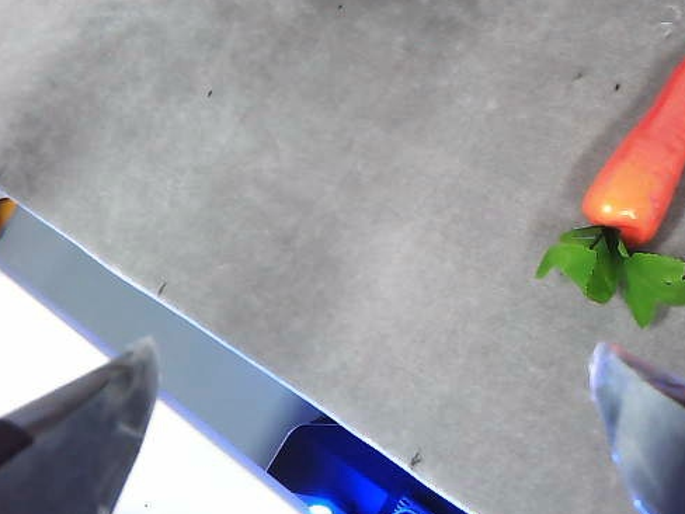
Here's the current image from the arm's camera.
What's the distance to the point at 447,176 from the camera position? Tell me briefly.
In camera coordinates, the point at 447,176 has a depth of 15.6 in.
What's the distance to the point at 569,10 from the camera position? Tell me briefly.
In camera coordinates, the point at 569,10 has a depth of 15.7 in.
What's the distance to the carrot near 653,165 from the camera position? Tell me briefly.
In camera coordinates, the carrot near 653,165 has a depth of 12.5 in.
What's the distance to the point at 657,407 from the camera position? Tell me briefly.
In camera coordinates, the point at 657,407 has a depth of 4.2 in.
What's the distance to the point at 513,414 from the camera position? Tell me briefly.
In camera coordinates, the point at 513,414 has a depth of 13.3 in.
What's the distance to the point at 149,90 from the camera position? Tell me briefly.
In camera coordinates, the point at 149,90 has a depth of 20.9 in.
